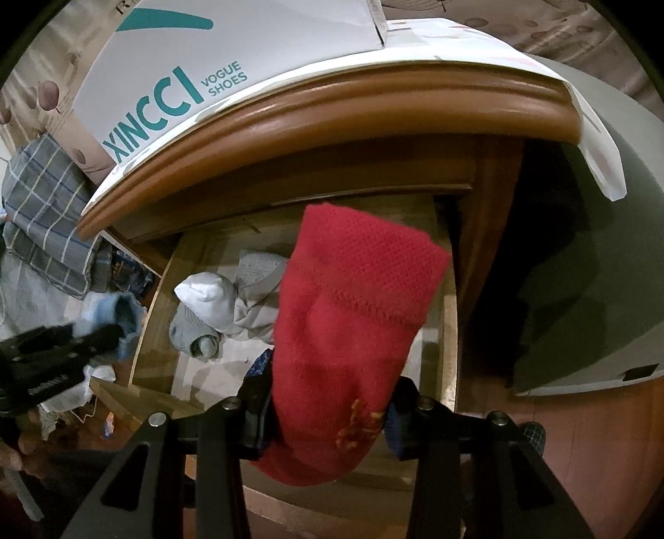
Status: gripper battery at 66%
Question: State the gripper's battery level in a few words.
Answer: 66%

Question: Depth check: which is nearer the camera, the red garment near (353, 315) or pixel (220, 348)?
Answer: The red garment near (353, 315)

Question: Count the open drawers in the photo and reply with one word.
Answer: One

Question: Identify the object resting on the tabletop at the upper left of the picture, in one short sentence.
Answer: It is a white shoe box with teal lettering.

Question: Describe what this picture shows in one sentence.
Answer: A black gripper holds a red knitted item over an open wooden drawer containing a few white and grey cloth items, with a shoe box on the tabletop above.

